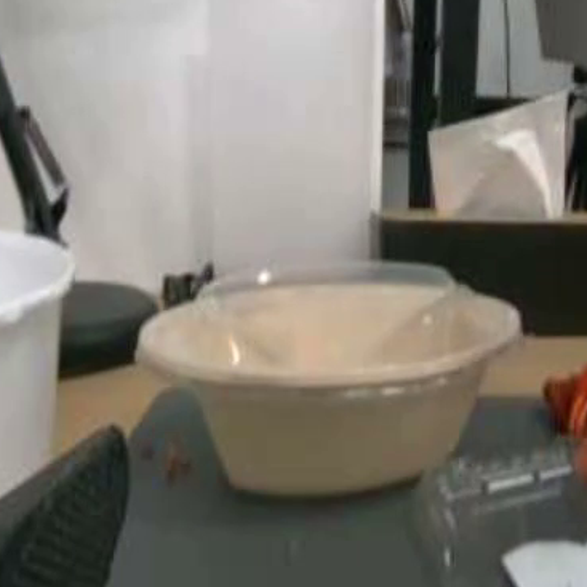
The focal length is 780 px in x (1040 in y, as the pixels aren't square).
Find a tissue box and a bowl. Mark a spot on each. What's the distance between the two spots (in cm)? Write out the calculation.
Tissue box: pixel (567, 271), depth ≈ 67.8 cm
Bowl: pixel (347, 386), depth ≈ 36.4 cm
Difference in the image plane ≈ 18.9 cm
Depth difference = 67.8 − 36.4 = 31.4 cm
Total distance = √(difference in the image plane² + depth difference²) = √(18.9² + 31.4²) = 36.6 cm
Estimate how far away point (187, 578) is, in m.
0.346
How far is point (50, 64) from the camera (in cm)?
72.7
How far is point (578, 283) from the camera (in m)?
0.682
